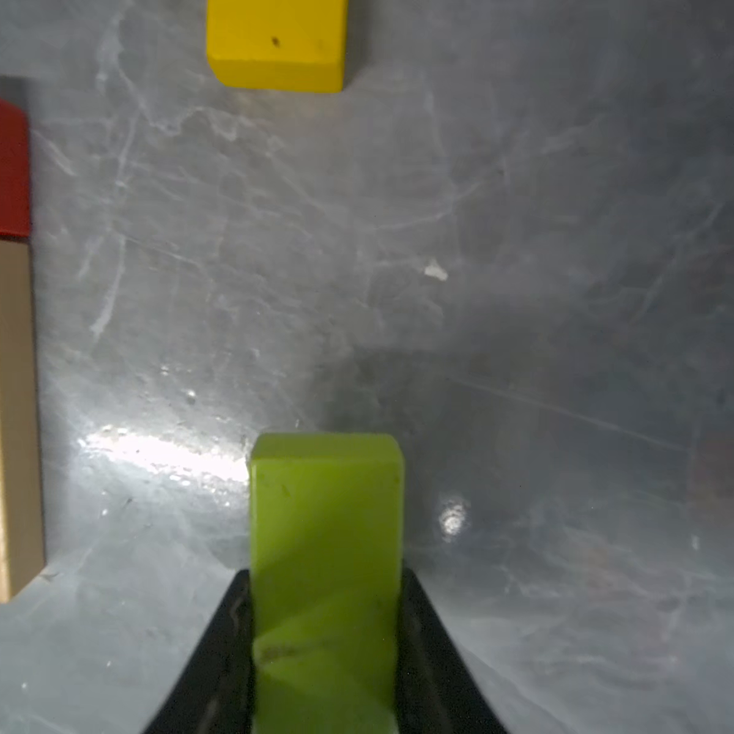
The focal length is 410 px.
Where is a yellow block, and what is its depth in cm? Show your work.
Position in the image: (272, 41)
Edges: (207, 46), (344, 46)
Span in the image = 344 - 207 = 137 px
True span: about 2.9 cm
Depth = focal length * true span / span in the image = 410 * 2.9 / 137 = 8.7 cm
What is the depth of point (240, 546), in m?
0.120
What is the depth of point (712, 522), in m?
0.111
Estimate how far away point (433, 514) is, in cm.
11.6
